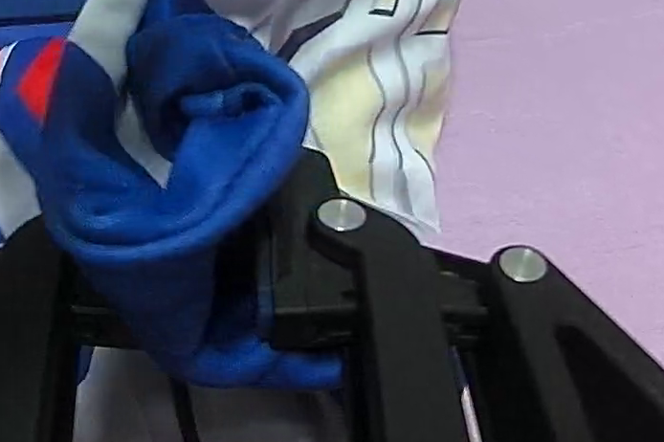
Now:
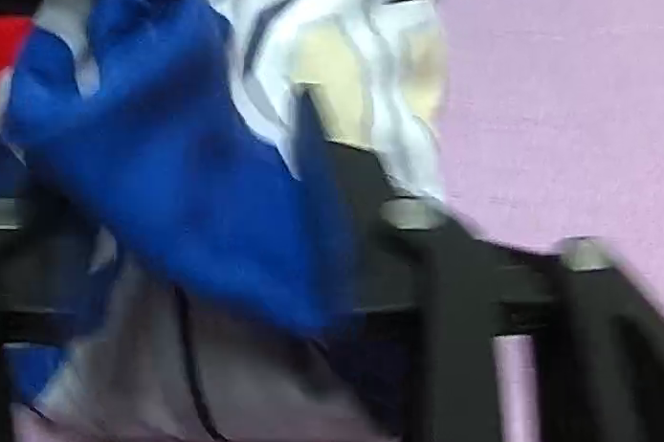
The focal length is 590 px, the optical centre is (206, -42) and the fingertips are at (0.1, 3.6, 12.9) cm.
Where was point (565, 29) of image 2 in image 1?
[540, 28]
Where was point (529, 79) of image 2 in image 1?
[502, 85]
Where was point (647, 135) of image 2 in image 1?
[618, 133]
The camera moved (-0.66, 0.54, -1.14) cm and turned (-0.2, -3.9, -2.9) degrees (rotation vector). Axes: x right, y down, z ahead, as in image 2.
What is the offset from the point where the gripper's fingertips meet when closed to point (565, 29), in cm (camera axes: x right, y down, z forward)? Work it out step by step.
In image 1: (540, 28)
Lens distortion: too large to triangulate
Estimated depth ≈ 23.6 cm
Right of the camera ≈ 16.8 cm
Down from the camera ≈ 3.3 cm
From the fingertips = (right, down, depth) - fingertips = (16.8, 3.3, 23.6) - (0.1, 3.6, 12.9) = (16.7, -0.3, 10.7) cm
If I closed now, would that point be between the fingertips? no
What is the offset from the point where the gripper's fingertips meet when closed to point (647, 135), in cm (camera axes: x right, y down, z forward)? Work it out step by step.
In image 1: (618, 133)
Lens distortion: too large to triangulate
Estimated depth ≈ 17.6 cm
Right of the camera ≈ 17.4 cm
Down from the camera ≈ 7.0 cm
From the fingertips = (right, down, depth) - fingertips = (17.4, 7.0, 17.6) - (0.1, 3.6, 12.9) = (17.3, 3.4, 4.7) cm
If I closed now, would that point be between the fingertips? no
